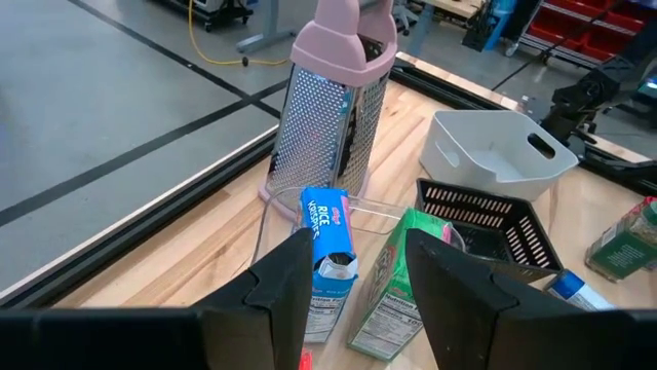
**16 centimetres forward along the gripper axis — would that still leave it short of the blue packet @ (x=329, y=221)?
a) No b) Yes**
a

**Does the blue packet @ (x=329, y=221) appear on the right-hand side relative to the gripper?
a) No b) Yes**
a

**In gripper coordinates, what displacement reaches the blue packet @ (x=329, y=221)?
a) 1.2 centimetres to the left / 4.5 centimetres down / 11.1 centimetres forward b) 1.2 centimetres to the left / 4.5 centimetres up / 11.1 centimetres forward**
a

